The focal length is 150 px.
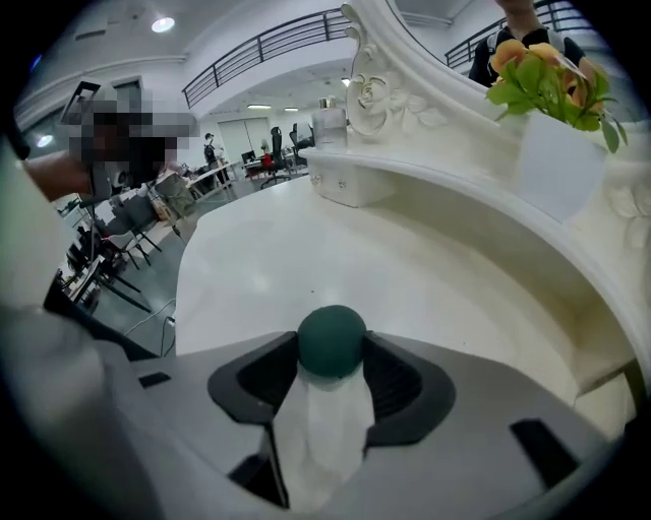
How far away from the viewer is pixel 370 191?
0.25 m

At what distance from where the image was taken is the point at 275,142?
98.34 inches

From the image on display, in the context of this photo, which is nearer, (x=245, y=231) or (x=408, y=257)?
(x=408, y=257)

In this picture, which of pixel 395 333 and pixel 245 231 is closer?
pixel 395 333

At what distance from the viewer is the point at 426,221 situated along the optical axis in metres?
0.21

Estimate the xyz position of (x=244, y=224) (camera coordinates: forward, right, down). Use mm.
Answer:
(268, -162, -65)

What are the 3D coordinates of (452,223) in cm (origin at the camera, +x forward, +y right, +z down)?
(20.4, 19.4, -5.6)

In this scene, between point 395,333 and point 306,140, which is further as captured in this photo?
point 306,140

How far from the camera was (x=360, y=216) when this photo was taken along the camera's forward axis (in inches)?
9.50

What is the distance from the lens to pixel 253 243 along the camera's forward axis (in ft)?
0.72

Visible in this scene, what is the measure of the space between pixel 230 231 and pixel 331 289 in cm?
23.4

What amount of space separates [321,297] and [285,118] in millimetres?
5622

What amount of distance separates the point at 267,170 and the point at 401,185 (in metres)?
3.55

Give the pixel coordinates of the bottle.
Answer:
(323,427)

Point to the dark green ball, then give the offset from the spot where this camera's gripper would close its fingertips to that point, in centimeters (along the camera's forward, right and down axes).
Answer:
(331, 341), offset (-1.2, 0.8, 0.2)

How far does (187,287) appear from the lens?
0.17 m

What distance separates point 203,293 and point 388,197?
0.34 m

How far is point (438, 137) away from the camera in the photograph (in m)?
0.17

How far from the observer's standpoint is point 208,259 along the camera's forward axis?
205mm
